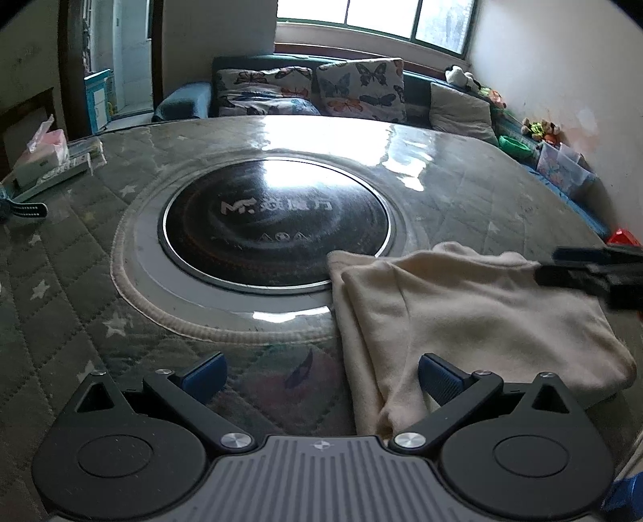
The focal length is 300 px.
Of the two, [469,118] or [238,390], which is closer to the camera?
[238,390]

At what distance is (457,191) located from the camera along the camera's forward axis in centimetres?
37.4

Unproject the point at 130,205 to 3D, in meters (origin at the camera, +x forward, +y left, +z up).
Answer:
(0.264, 0.208, 0.082)

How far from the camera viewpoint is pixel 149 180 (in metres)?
0.303

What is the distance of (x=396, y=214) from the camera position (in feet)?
0.996

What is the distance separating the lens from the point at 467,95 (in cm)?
180.0

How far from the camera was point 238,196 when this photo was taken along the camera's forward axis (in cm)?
29.5

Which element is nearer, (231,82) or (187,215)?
(187,215)

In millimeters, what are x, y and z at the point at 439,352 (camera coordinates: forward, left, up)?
(163, -68, -41)

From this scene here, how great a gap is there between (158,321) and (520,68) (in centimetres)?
307.7

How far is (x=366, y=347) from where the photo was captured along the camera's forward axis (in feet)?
0.558

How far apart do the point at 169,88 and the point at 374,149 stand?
1915 mm

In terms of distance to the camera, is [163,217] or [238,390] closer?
[238,390]

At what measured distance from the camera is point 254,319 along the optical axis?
19.2cm

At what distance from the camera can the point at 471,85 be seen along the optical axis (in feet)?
6.087

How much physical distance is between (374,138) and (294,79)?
150.8 cm

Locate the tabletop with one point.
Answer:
(60,281)

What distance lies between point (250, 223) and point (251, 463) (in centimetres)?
23.9

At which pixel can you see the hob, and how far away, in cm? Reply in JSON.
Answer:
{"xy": [277, 225], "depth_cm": 26.9}
